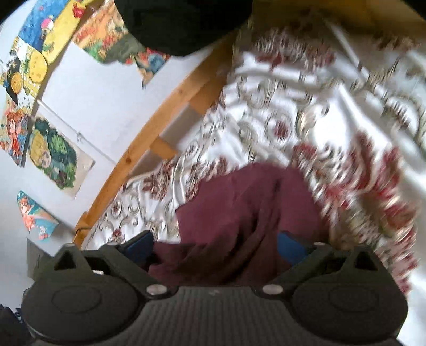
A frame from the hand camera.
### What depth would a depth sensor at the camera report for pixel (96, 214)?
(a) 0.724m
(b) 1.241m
a

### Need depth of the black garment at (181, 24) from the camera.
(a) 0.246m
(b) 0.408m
a

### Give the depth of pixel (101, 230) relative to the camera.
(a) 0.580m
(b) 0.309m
a

